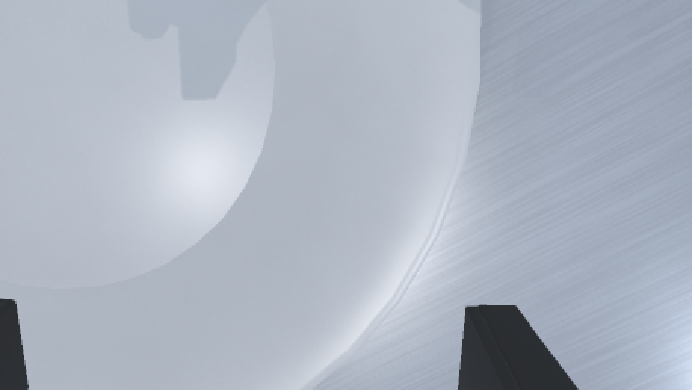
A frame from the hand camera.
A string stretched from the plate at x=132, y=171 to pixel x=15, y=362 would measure nine centimetres.
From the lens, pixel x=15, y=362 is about ten centimetres away.
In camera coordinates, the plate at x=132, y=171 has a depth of eighteen centimetres.
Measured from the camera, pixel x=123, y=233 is nineteen centimetres away.
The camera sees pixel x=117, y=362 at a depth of nineteen centimetres.
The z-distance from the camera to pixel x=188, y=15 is seventeen centimetres.
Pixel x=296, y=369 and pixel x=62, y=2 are eleven centimetres apart.
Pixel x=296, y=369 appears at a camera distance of eighteen centimetres.
